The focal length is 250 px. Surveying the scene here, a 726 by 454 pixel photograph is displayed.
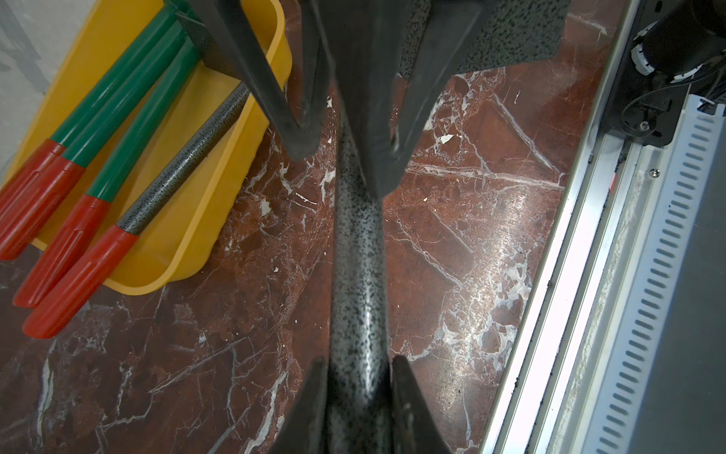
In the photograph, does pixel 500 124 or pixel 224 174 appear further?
pixel 500 124

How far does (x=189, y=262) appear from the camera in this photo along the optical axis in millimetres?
284

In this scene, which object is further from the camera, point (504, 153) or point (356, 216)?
point (504, 153)

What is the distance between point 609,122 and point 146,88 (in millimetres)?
573

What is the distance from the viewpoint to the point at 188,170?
284 mm

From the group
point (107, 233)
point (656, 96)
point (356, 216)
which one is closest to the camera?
point (356, 216)

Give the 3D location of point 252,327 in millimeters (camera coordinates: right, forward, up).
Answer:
(-136, 318, -119)

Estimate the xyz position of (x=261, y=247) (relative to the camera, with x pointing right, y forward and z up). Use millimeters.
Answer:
(-129, 330, -27)

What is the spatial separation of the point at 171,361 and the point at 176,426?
0.234 ft

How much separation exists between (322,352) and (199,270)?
0.190m

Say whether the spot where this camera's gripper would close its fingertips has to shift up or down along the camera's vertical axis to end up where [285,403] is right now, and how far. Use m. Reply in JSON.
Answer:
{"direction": "down", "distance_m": 0.147}

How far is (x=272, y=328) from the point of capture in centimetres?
31.6

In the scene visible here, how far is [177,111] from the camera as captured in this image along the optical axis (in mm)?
361

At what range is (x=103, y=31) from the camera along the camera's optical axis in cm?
32.2

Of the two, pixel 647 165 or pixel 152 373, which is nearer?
pixel 647 165

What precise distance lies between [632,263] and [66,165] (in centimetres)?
64.0

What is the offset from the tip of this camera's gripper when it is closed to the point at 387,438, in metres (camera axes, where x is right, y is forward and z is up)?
(0.006, -0.035, 0.003)

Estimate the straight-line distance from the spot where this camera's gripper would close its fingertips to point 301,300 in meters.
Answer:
0.236

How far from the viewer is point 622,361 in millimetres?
271

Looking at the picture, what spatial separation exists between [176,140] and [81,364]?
1.000ft

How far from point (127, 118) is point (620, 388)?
0.659 m

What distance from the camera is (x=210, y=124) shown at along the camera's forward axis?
0.291 meters

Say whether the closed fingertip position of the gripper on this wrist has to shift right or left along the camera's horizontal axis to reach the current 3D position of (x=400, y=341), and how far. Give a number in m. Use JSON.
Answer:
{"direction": "right", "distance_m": 0.046}

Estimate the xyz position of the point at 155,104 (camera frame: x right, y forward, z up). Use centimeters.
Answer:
(-25.5, 31.5, 14.1)

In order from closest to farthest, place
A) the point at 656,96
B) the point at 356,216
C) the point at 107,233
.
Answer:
the point at 356,216 < the point at 107,233 < the point at 656,96

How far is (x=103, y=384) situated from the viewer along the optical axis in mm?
329

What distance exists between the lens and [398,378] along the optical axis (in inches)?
3.04
